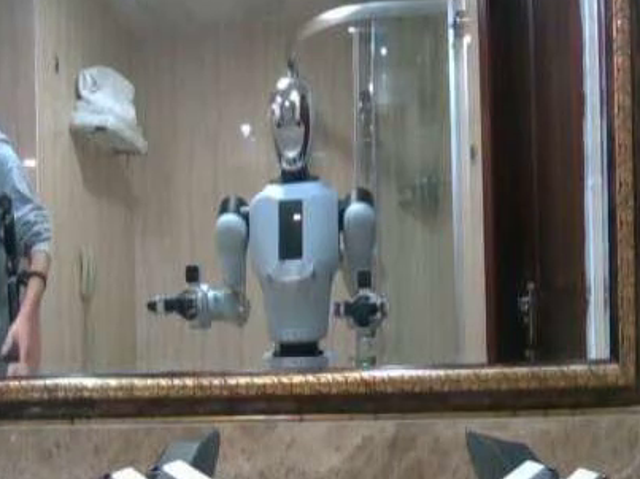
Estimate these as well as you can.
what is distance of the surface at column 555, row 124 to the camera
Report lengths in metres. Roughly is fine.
1.5
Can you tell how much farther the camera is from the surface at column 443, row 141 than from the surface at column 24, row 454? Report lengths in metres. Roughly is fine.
1.7
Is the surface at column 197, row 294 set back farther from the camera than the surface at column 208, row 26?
No.
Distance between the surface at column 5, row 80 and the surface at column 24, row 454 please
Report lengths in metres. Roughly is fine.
1.9
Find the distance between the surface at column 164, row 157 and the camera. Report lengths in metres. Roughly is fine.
3.2
